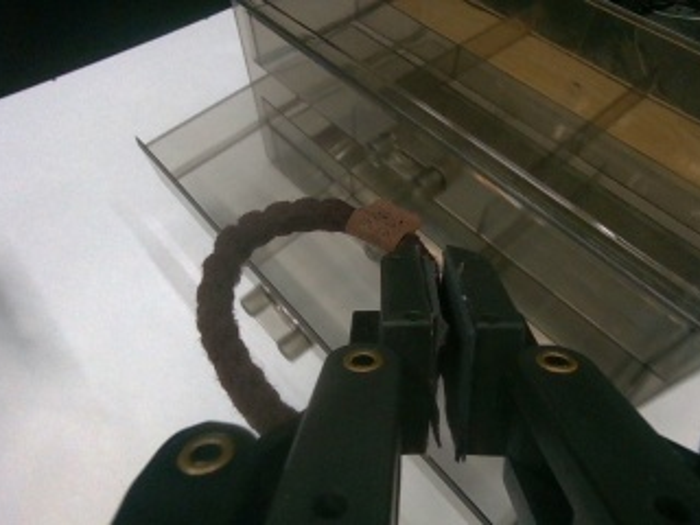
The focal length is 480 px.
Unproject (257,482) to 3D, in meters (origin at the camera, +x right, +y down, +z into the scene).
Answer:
(-0.011, 0.026, 0.057)

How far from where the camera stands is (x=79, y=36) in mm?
388

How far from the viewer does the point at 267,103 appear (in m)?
0.256

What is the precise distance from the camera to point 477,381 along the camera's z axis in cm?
7.5

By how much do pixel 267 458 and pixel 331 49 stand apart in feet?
0.592

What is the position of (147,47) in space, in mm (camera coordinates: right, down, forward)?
(-157, -168, 380)

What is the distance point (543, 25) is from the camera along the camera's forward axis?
243mm

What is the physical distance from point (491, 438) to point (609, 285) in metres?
0.088

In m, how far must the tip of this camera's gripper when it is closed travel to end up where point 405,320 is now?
0.036

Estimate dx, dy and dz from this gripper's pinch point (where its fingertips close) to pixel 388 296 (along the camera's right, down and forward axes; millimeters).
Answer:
(-10, 0, -28)

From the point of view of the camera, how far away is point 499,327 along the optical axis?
0.239 feet

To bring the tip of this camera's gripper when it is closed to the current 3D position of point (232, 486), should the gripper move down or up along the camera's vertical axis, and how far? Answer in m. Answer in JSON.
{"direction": "down", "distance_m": 0.018}

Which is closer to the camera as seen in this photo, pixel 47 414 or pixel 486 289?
pixel 486 289

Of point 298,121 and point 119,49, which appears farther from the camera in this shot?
point 119,49

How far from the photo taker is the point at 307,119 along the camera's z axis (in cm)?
23.5

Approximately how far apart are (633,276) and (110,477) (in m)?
0.217

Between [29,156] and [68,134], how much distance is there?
0.027m

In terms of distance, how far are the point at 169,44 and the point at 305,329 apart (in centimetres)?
30.8

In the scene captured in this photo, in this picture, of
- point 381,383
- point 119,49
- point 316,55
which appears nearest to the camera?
point 381,383

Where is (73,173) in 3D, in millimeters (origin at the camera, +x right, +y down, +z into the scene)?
(-170, -55, 306)

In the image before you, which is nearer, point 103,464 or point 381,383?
point 381,383

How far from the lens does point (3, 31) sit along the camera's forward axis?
368 mm

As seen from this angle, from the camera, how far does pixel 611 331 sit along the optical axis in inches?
5.95

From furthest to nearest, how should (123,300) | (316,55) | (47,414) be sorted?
(123,300), (47,414), (316,55)

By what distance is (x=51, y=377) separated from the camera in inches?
9.20

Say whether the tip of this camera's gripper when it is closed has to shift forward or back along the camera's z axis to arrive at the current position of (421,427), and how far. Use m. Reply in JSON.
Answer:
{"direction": "back", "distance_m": 0.032}

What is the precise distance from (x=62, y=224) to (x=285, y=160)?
13.2 cm
